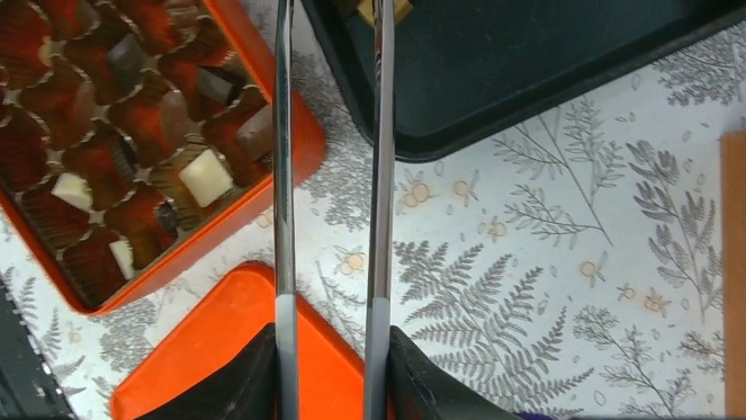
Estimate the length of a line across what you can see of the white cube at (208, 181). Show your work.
Real span ≈ 2.7 cm
Opposite edges: (193, 161), (220, 196)
Apparent span = √((220 - 193)² + (196 - 161)²) = 44 px
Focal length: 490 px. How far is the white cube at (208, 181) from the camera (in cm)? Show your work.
Depth = focal length × real span / apparent span = 490 × 2.7 / 44 = 30.1 cm
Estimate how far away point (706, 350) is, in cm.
28.1
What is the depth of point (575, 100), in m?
0.27
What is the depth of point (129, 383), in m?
0.37
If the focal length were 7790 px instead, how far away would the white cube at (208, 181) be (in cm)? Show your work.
Depth = focal length × real span / apparent span = 7790 × 2.7 / 44 = 478.0 cm
